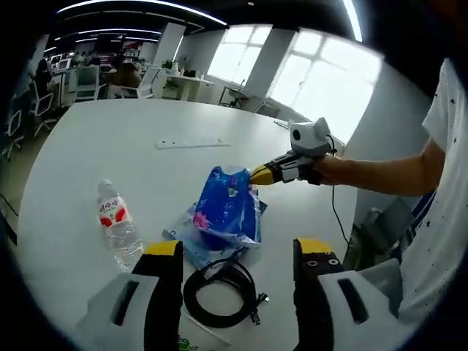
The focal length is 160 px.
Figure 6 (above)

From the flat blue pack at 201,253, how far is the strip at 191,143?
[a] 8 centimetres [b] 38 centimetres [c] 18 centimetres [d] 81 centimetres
[b] 38 centimetres
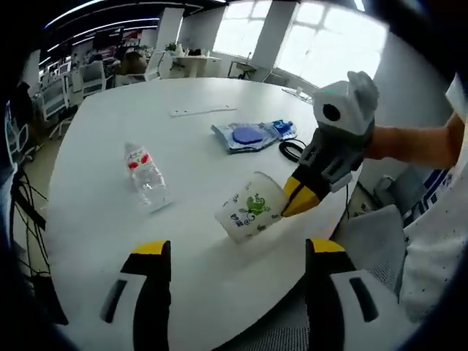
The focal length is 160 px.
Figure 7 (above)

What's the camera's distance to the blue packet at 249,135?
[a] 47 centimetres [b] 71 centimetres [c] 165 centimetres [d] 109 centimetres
[a] 47 centimetres
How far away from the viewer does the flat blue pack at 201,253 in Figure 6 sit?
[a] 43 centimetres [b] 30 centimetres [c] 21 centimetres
[c] 21 centimetres
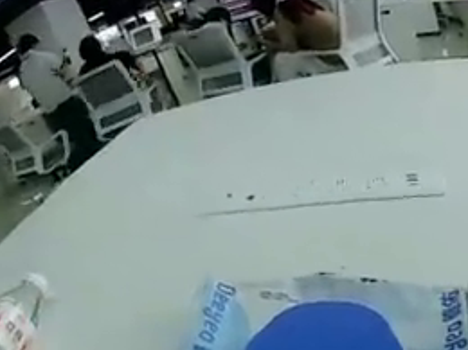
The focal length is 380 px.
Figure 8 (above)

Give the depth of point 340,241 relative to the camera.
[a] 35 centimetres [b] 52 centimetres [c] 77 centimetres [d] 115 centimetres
[a] 35 centimetres
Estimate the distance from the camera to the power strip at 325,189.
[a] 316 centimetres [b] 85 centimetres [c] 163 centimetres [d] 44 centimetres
[d] 44 centimetres
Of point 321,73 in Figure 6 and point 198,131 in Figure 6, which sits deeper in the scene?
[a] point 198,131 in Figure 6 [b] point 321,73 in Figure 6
[b] point 321,73 in Figure 6
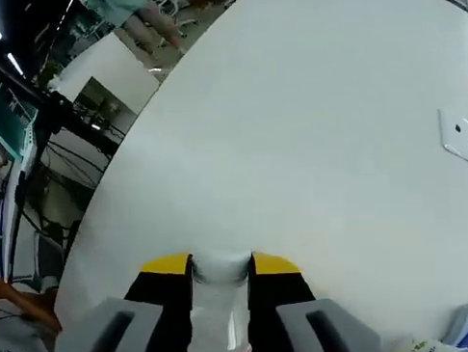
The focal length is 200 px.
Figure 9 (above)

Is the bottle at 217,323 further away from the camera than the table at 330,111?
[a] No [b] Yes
[a] No
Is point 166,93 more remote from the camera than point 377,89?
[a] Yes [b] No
[a] Yes
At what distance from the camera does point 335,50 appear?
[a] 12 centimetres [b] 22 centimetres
[b] 22 centimetres
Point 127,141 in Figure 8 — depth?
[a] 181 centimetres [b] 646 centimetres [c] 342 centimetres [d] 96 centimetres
[d] 96 centimetres
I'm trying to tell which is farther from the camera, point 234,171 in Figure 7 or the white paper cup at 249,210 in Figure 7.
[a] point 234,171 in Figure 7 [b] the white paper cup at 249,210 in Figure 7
[a] point 234,171 in Figure 7
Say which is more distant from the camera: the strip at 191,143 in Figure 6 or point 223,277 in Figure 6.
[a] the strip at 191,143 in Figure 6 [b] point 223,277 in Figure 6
[a] the strip at 191,143 in Figure 6
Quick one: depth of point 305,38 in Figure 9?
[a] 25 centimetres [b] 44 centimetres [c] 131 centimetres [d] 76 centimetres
[a] 25 centimetres
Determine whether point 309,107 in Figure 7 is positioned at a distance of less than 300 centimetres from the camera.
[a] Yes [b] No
[a] Yes
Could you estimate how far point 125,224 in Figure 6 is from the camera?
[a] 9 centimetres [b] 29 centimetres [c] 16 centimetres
[c] 16 centimetres
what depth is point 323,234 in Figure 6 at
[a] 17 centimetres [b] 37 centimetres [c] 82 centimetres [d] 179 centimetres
[b] 37 centimetres
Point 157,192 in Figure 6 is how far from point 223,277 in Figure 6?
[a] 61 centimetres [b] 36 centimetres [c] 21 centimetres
[c] 21 centimetres
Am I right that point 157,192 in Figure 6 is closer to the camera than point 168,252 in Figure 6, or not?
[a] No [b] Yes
[a] No
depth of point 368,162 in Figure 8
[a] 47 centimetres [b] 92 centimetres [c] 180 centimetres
[a] 47 centimetres
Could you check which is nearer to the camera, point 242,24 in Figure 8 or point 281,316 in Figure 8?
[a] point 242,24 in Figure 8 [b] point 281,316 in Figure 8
[b] point 281,316 in Figure 8
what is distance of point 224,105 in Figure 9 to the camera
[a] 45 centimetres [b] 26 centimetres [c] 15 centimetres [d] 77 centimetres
[b] 26 centimetres
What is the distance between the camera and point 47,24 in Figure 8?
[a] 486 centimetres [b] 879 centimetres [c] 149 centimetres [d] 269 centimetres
[a] 486 centimetres
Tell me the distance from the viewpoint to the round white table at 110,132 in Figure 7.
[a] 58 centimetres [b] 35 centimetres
[b] 35 centimetres
